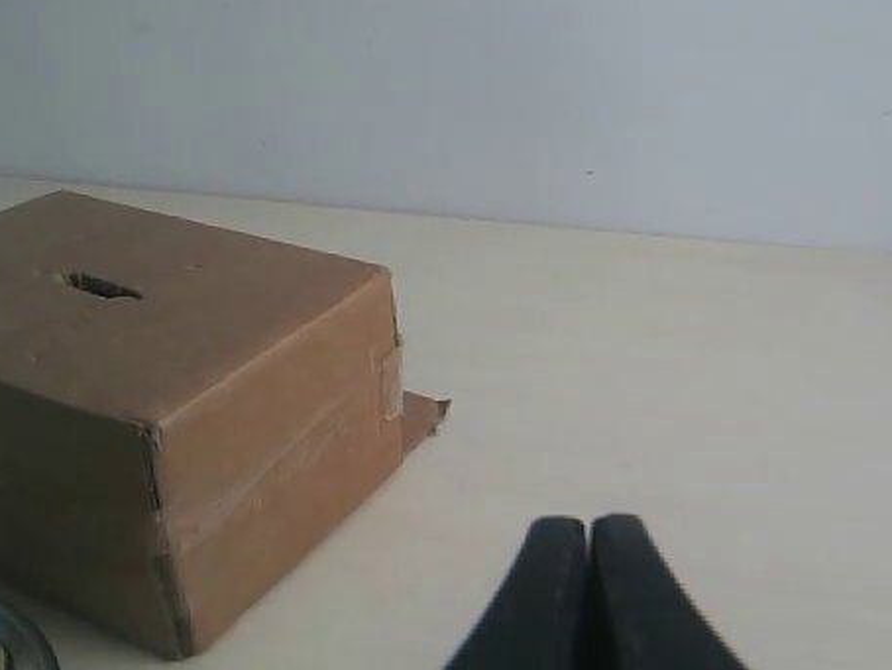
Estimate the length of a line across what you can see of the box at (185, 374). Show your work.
True span ≈ 17.4 cm
Endpoints: (123, 638), (220, 229)
Apparent span = √((220 - 123)² + (638 - 229)²) = 420 px
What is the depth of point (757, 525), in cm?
43.1
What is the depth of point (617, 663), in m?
0.09
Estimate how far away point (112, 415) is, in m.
0.31
